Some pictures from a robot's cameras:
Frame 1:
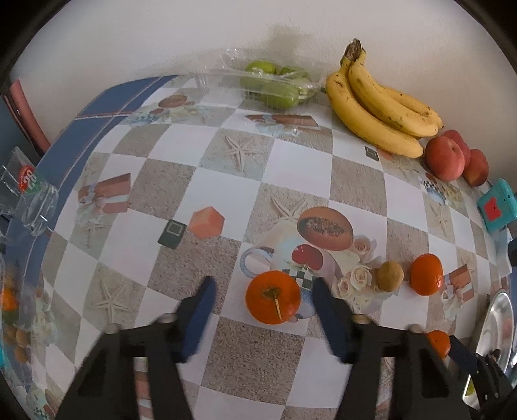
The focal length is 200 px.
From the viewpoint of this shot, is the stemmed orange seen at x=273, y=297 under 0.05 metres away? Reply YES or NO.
NO

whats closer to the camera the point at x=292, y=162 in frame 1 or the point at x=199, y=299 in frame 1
the point at x=199, y=299 in frame 1

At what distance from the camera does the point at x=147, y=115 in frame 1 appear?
0.231 metres

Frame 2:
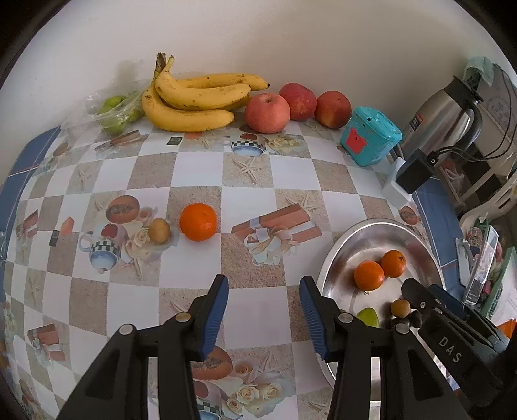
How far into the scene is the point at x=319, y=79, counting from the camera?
0.329 metres

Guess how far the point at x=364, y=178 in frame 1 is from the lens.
0.192 metres

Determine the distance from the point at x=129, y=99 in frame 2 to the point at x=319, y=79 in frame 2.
0.388 metres

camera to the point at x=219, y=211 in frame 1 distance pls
0.170 metres

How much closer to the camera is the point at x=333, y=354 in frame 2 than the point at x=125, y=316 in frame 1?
0.063 metres

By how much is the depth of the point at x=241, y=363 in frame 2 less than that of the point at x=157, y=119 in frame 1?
0.063 metres

